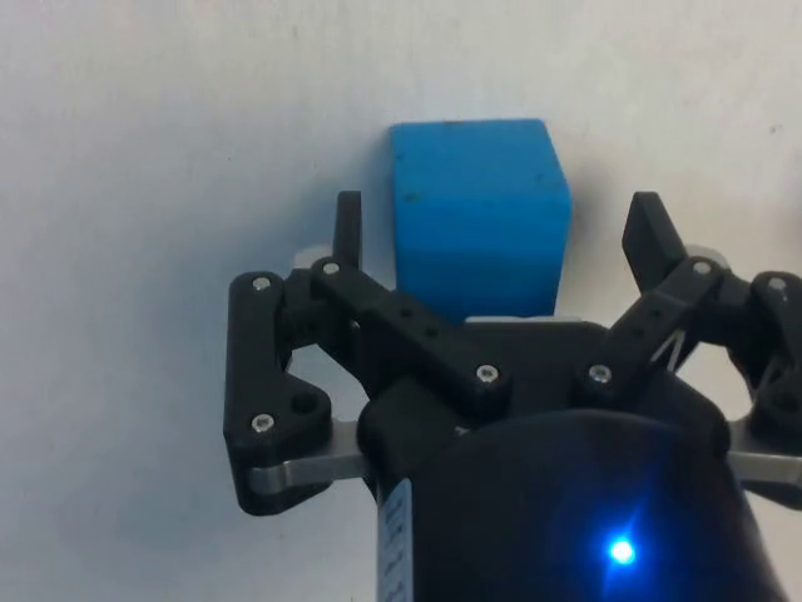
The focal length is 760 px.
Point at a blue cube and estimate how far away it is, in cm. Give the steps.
Location: (483, 197)
Edge pixels: (395, 223), (569, 217)
Size in pixels = √((569 − 395)² + (223 − 217)²) = 174 px
Physical size ≈ 5.0 cm
Distance from the camera = focal length × physical size ÷ size in pixels = 760 × 5.0 ÷ 174 = 21.8 cm
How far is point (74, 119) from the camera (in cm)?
24.7
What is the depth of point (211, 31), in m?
0.232
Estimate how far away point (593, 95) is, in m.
0.250
